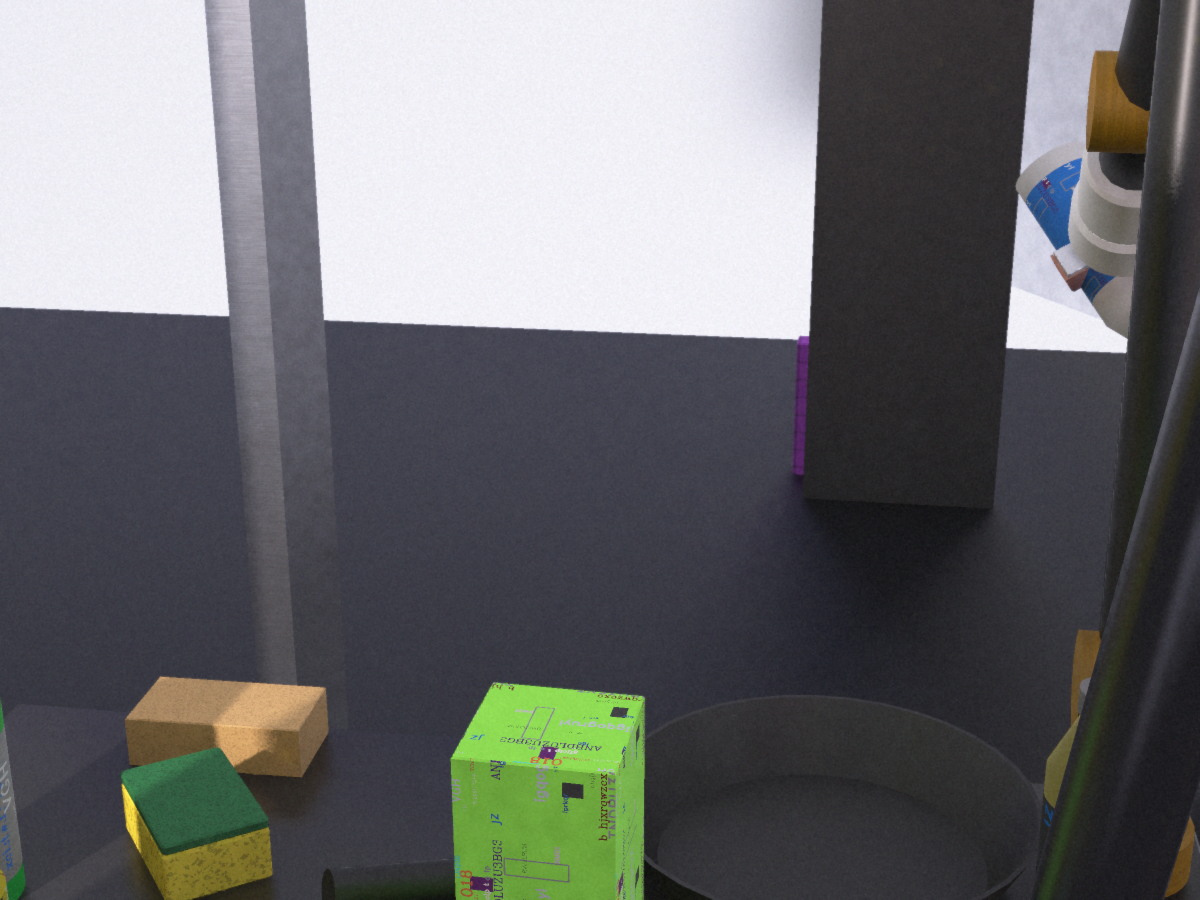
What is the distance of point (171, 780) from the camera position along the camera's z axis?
3.219ft

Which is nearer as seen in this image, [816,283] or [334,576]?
[334,576]

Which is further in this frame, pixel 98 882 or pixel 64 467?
pixel 64 467

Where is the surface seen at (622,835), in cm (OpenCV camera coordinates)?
(0.9, 16.0, 70.5)

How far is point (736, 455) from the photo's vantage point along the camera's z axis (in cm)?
433.8

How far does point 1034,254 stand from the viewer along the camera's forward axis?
583.8 centimetres

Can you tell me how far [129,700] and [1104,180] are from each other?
243.3 centimetres

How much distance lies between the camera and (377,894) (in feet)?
2.727

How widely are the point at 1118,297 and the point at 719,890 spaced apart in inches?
20.73

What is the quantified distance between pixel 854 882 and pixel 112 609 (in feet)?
9.119

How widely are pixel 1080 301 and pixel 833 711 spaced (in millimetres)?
4854

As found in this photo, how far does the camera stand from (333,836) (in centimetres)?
99.5

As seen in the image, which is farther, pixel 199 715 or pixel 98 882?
pixel 199 715

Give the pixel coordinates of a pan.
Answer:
(803, 810)

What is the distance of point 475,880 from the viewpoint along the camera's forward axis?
709mm

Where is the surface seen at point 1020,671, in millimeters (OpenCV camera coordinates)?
(794, 418, 3204)

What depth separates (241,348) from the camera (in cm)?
202.4

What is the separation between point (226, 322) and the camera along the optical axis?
5558mm
